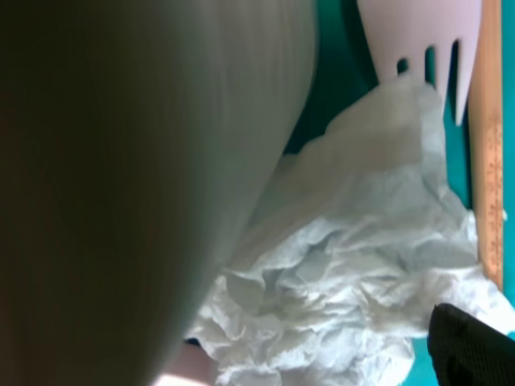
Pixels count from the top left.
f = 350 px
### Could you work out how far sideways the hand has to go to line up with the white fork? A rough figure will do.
Roughly 0.03 meters to the right for the white fork.

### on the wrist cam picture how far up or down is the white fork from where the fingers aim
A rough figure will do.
Shift 0.07 meters up to line up.

